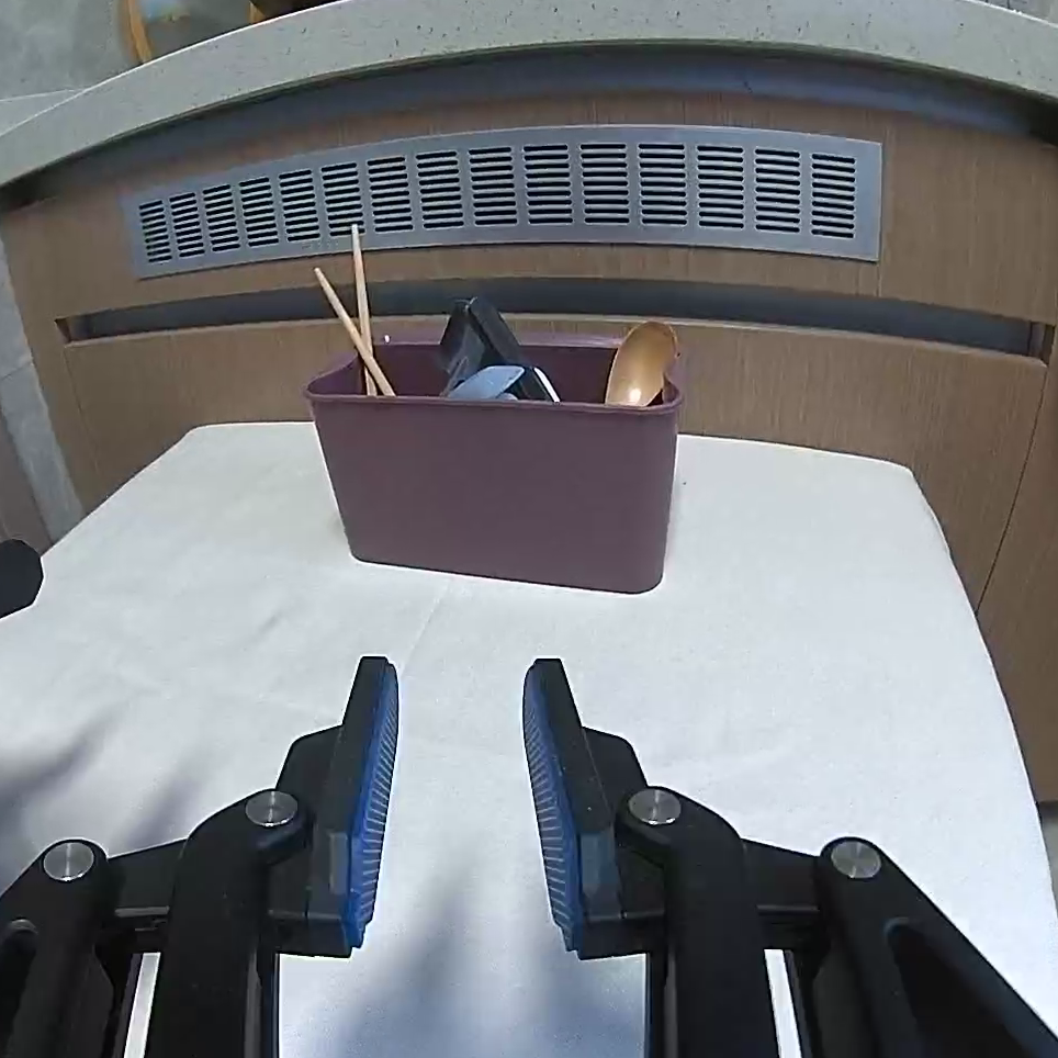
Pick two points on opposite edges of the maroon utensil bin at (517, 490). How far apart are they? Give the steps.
True size ≈ 17.9 cm
Edges: (317, 433), (673, 472)
Apparent size = √((673 - 317)² + (472 - 433)²) = 358 px
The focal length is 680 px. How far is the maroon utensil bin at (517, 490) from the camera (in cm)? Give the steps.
Distance = focal length × true size / apparent size = 680 × 17.9 / 358 = 34.0 cm
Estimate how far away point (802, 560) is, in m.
0.339
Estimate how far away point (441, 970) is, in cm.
18.1
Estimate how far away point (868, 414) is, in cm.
40.9
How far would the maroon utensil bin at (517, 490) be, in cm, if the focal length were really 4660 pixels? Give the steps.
Distance = focal length × true size / apparent size = 4660 × 17.9 / 358 = 233.0 cm
